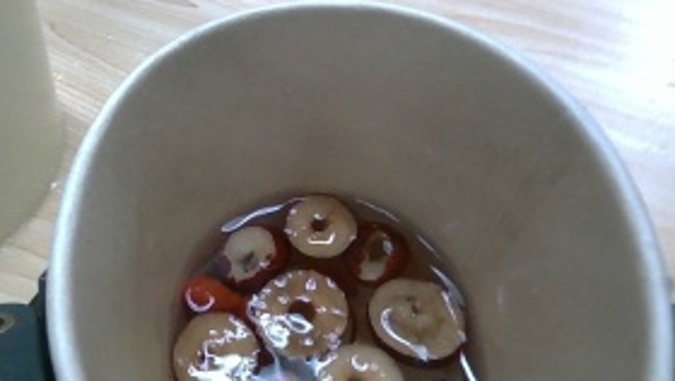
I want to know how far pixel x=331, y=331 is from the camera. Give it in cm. 11.1cm
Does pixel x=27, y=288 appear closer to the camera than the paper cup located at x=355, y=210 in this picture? no
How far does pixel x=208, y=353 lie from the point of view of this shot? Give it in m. 0.104m
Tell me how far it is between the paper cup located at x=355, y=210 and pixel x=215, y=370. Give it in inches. 2.2in
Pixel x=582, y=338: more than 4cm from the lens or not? yes
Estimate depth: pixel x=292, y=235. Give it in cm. 12.9cm
